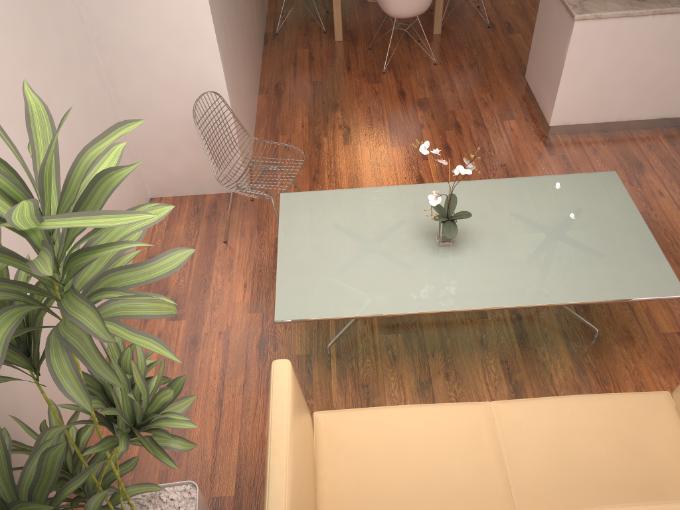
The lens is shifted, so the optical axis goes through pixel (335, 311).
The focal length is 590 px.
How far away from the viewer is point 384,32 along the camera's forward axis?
5.74 meters

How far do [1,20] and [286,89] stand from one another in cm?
294

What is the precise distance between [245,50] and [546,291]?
3.11 m

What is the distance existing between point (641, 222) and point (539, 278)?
2.26ft

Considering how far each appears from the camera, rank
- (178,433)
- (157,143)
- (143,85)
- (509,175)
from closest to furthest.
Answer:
1. (178,433)
2. (143,85)
3. (157,143)
4. (509,175)

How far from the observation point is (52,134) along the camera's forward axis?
1.36 metres

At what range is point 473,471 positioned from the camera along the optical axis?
2.30 meters

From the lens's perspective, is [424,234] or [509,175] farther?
[509,175]

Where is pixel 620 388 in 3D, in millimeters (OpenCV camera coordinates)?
(1448, 391, 2980)

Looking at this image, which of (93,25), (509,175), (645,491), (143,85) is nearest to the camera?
(645,491)

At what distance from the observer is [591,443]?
2.33m

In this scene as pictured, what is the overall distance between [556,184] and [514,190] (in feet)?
0.76

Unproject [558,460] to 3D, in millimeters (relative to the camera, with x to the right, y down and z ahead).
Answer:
(873, 584, 2303)

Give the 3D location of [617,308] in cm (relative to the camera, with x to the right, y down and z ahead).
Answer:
(160, -2, 332)

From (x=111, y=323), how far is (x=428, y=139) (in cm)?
356

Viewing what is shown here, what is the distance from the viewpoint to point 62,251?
1.40 m

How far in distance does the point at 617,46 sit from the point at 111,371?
4.03 metres

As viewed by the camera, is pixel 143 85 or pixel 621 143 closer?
pixel 143 85

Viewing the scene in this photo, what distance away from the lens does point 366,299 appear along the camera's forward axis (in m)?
2.72

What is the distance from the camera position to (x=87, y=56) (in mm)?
3307

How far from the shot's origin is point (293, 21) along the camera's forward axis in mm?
6026

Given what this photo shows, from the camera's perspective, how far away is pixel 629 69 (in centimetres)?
406

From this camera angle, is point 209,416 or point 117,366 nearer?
point 117,366
